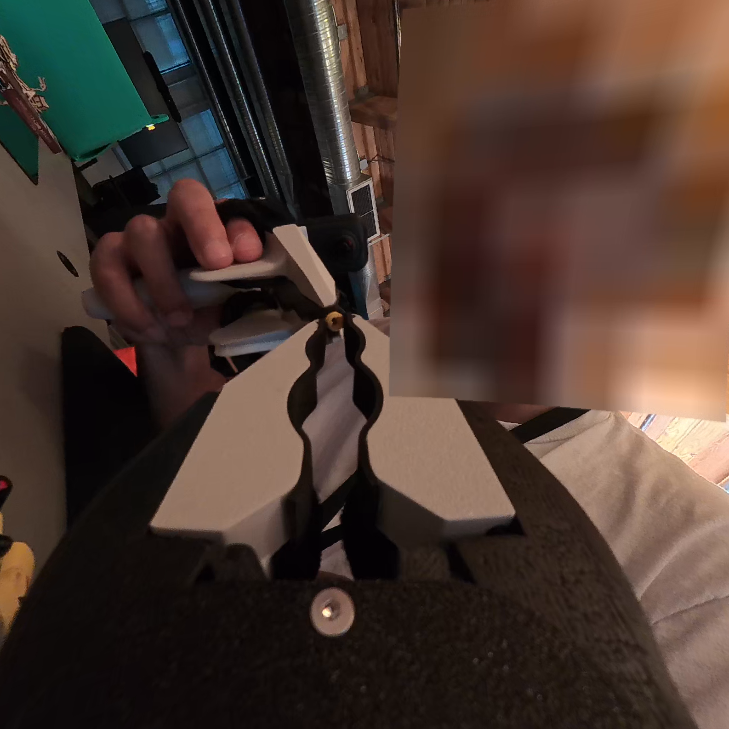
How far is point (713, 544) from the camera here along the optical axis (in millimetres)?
260

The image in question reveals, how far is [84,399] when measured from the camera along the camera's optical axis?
252 millimetres

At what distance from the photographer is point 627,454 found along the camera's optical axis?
1.025 feet

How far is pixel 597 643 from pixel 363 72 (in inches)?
196.19

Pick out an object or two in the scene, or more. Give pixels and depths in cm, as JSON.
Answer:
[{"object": "small yellow pin", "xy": [333, 321], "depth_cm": 14.0}]

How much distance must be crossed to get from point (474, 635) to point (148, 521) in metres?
0.05

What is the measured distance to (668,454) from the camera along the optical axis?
328 mm

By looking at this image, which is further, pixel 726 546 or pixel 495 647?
pixel 726 546

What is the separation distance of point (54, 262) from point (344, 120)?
3.79 m

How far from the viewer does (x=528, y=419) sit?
1.124ft

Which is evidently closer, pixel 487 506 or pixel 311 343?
pixel 487 506

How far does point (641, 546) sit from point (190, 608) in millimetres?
304

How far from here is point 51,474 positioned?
0.650ft

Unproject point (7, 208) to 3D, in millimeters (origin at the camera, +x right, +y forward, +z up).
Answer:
(-367, 350, 160)

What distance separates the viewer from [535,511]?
0.07 m

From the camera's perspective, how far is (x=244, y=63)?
4.51 m

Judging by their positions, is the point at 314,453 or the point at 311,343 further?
the point at 314,453

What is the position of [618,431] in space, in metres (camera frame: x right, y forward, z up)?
(0.216, 0.334, -0.056)
